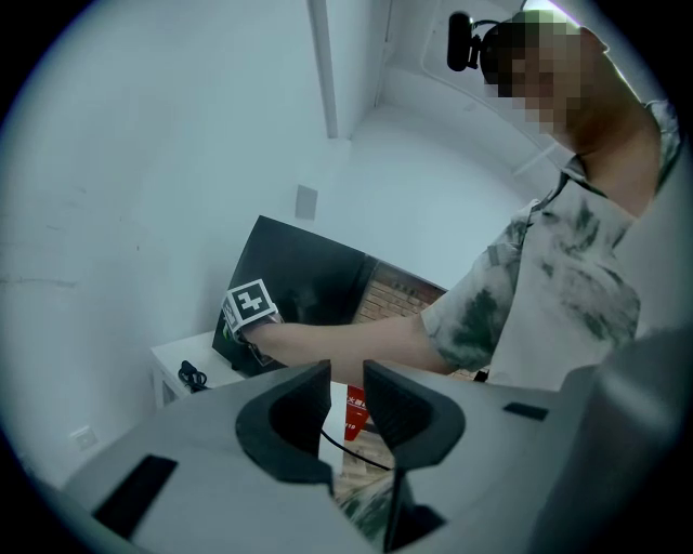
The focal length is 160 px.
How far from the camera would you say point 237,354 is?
1.355 ft

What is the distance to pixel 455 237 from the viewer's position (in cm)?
113.3

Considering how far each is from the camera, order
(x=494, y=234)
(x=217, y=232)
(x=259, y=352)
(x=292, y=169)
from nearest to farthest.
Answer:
(x=259, y=352)
(x=217, y=232)
(x=292, y=169)
(x=494, y=234)

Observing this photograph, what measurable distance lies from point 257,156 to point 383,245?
917mm

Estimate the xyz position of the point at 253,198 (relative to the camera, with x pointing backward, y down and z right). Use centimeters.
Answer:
(-65.0, -36.3, -42.5)

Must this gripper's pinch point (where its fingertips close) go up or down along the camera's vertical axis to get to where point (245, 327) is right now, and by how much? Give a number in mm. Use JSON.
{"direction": "down", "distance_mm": 37}

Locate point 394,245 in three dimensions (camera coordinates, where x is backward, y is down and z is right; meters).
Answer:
(-1.138, -0.234, 0.344)

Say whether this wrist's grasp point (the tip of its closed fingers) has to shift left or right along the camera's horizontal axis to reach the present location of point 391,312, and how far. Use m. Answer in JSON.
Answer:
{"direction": "right", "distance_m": 0.347}

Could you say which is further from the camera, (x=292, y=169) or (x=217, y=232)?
(x=292, y=169)

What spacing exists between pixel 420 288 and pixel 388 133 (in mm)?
1438

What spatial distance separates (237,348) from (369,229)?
3.426 ft

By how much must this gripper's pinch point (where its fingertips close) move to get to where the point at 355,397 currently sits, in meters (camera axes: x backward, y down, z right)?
(-0.918, 0.817, 0.057)

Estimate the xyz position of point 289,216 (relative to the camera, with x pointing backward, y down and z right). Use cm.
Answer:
(-104.3, -41.3, -38.8)

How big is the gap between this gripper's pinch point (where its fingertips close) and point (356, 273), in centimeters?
29.2

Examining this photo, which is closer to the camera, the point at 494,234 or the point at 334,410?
the point at 334,410

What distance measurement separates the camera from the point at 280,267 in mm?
417

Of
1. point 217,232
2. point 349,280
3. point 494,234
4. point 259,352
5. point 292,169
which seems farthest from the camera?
point 494,234

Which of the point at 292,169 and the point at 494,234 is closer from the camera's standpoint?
the point at 292,169

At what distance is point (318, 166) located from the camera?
3.324 ft

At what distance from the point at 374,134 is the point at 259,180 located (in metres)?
1.219

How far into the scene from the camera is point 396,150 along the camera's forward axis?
118.5cm

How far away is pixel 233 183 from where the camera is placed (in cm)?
50.2

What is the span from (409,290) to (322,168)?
113.2 centimetres

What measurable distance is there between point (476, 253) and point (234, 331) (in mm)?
1561

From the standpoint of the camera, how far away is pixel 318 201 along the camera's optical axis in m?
1.055

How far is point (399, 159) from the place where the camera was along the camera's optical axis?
1.179m

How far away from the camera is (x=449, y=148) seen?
1.179 metres
